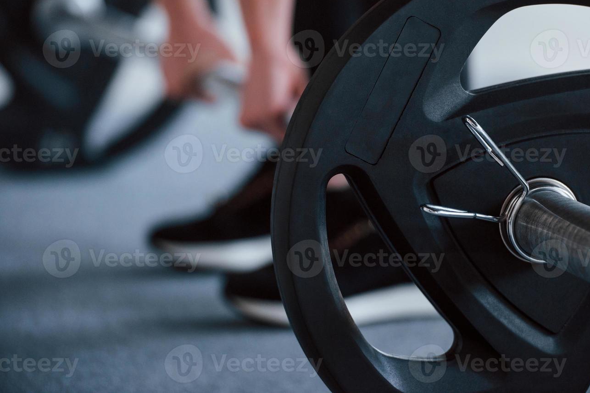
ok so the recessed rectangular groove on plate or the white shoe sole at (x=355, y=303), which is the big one The white shoe sole
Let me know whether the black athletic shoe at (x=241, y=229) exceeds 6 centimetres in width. Yes
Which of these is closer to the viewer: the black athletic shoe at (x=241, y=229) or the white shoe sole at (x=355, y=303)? The white shoe sole
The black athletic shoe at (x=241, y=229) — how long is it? 29.6 centimetres
